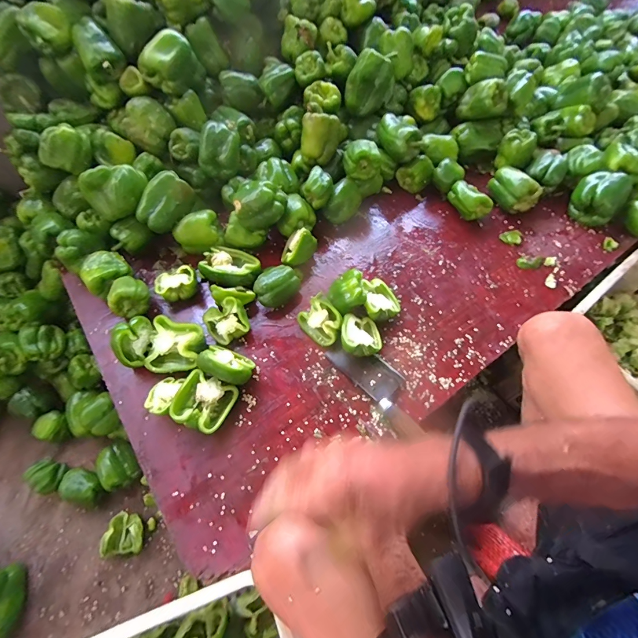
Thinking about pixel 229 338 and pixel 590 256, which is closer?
pixel 229 338

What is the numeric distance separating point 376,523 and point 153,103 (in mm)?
835

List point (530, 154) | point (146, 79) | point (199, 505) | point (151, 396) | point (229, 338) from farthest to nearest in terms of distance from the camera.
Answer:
point (530, 154) > point (146, 79) > point (229, 338) > point (151, 396) > point (199, 505)

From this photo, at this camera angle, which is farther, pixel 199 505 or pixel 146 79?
pixel 146 79

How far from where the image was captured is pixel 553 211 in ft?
2.585

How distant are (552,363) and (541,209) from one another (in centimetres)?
46.6

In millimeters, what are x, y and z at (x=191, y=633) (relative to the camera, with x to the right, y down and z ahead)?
(-215, 529, 579)

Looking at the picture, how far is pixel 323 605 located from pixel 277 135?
85.7cm

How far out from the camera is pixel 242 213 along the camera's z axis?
0.658 m

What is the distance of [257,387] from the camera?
577 millimetres

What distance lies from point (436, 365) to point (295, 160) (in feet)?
1.800

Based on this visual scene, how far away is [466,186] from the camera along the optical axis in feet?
2.489

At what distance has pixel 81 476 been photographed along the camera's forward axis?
77.0cm

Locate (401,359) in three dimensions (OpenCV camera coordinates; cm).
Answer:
(14.7, 7.2, 61.2)

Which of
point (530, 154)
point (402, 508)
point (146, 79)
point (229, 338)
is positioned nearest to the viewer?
point (402, 508)

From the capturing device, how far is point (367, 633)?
343mm

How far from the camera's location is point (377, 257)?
73.8 cm

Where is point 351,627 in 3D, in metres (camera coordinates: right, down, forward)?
(0.033, 0.310, 0.346)

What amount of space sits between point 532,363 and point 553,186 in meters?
0.469

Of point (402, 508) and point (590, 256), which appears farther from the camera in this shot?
point (590, 256)

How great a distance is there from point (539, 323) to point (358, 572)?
1.355 feet

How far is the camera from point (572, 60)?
894 millimetres

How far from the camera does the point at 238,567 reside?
445 mm
